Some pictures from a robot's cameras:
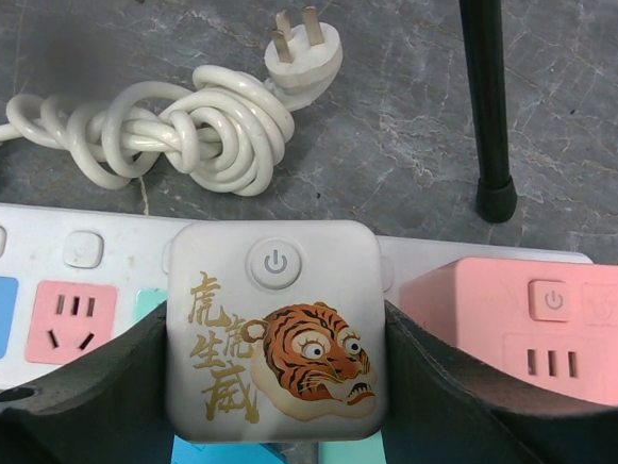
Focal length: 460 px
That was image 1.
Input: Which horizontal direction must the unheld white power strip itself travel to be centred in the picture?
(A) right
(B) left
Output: A
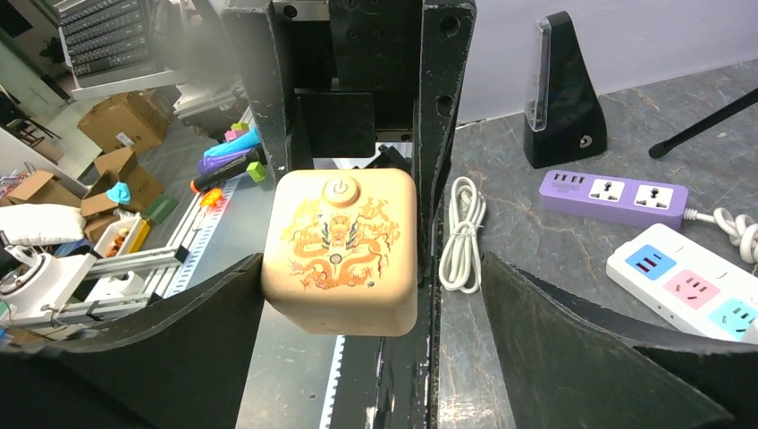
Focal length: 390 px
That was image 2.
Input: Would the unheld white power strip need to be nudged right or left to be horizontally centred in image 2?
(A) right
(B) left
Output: B
